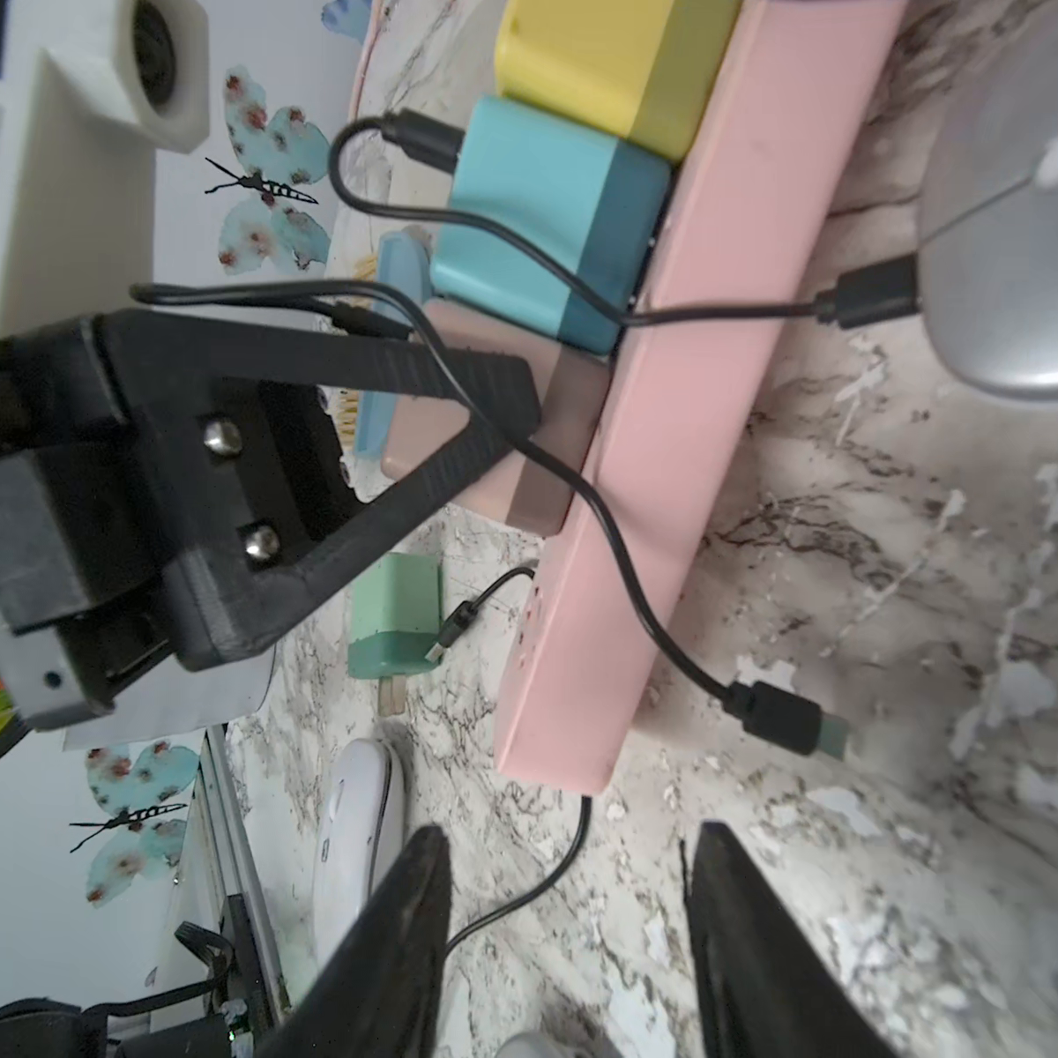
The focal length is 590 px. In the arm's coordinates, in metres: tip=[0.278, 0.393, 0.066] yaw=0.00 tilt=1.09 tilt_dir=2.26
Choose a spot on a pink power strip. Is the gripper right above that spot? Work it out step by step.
Pink power strip: at (805, 56)
Where the gripper would land: (762, 824)
Gap right in the image ~ 0.047 m
Gap up in the image ~ 0.132 m
Image right, in the arm's axes = (cos(yaw), sin(yaw)) = (cos(0.00), sin(0.00)) = (1.000, 0.000)
Image up, in the arm's axes = (-sin(yaw), cos(yaw)) = (0.000, 1.000)
Move = gap right * image right + gap up * image up = 0.047 * (1.000, 0.000) + 0.132 * (0.000, 1.000) = (0.047, 0.132) m
New position = tip + move = (0.278, 0.393) + (0.047, 0.132) = (0.325, 0.525) m
Distance to move = sqrt(0.047**2 + 0.132**2) = 0.140 m
Lined up (within 0.02 m)? 0.140 >= 0.02, so no
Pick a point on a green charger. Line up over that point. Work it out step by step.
Green charger: at (393, 592)
Where the gripper would land: (762, 824)
Gap right in the image ~ -0.146 m
Gap up in the image ~ 0.066 m
Image right, in the arm's axes = (cos(yaw), sin(yaw)) = (cos(0.00), sin(0.00)) = (1.000, 0.000)
Image up, in the arm's axes = (-sin(yaw), cos(yaw)) = (0.000, 1.000)
Move = gap right * image right + gap up * image up = -0.146 * (1.000, 0.000) + 0.066 * (0.000, 1.000) = (-0.146, 0.066) m
New position = tip + move = (0.278, 0.393) + (-0.146, 0.066) = (0.132, 0.459) m
Distance to move = sqrt((-0.146)**2 + 0.066**2) = 0.160 m
Already lined up (within 0.02 m)? 0.160 >= 0.02, so no
